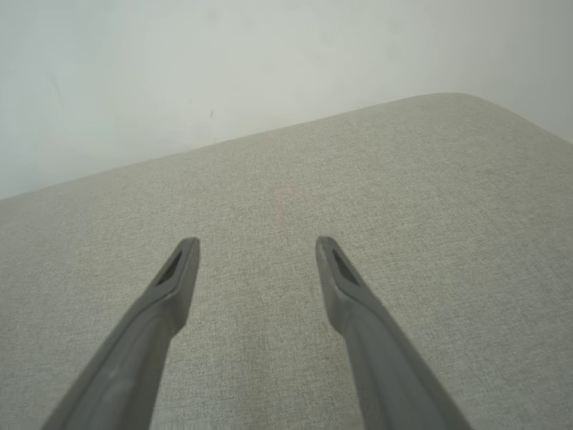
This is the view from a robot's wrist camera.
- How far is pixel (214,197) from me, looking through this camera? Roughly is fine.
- 0.31 m.
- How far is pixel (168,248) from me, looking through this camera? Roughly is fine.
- 0.26 m.
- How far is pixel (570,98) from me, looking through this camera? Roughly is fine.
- 0.65 m.
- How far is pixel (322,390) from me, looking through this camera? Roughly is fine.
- 0.18 m.
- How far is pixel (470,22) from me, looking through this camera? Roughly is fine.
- 0.53 m.
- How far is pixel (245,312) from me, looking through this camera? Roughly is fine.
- 0.21 m.
